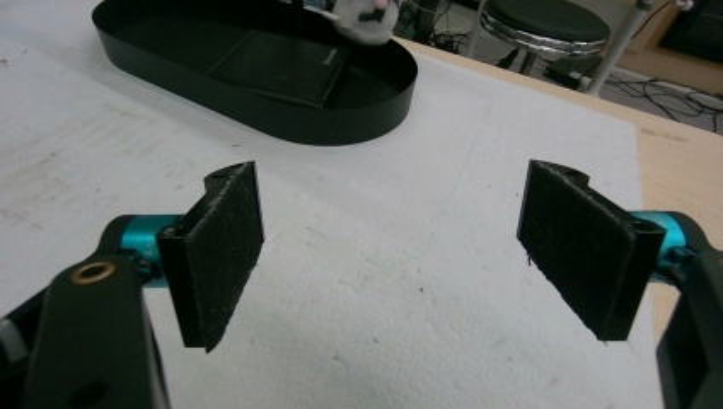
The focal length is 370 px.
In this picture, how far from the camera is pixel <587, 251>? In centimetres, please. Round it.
8
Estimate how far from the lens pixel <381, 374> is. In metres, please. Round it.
0.16
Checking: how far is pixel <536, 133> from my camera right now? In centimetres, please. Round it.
31
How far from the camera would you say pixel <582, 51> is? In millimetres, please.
878
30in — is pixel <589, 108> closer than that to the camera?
yep
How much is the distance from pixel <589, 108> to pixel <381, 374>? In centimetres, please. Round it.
36
